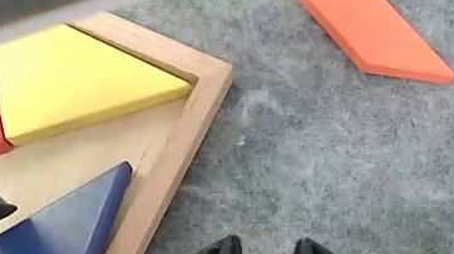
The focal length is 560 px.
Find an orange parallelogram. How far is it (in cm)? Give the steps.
Location: (371, 27)
Opposite edges: (346, 54), (395, 8)
Apparent size = √((395 − 346)² + (54 − 8)²) = 67 px
True size ≈ 2.8 cm
Distance = focal length × true size ÷ apparent size = 560 × 2.8 ÷ 67 = 23.4 cm
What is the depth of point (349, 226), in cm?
20.5
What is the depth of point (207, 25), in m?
0.231
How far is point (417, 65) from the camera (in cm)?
21.9
